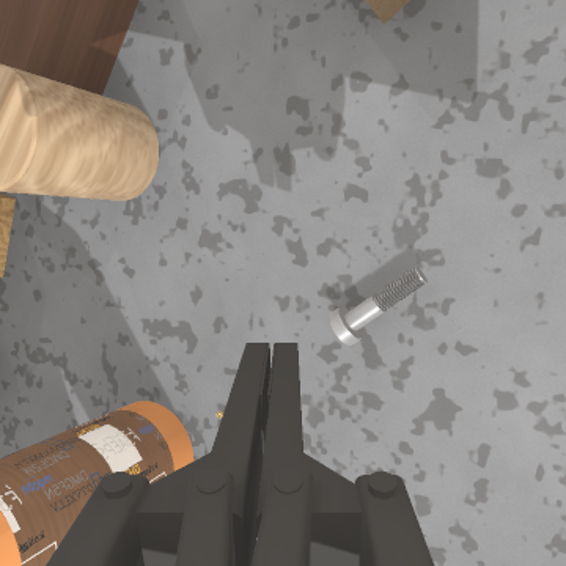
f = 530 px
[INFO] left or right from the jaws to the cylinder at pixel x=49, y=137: left
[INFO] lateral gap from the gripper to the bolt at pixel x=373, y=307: right: 3.3 cm
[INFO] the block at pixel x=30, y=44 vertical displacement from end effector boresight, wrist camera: up: 8.1 cm
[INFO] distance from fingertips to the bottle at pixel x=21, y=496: 10.7 cm
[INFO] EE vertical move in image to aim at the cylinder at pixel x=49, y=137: up
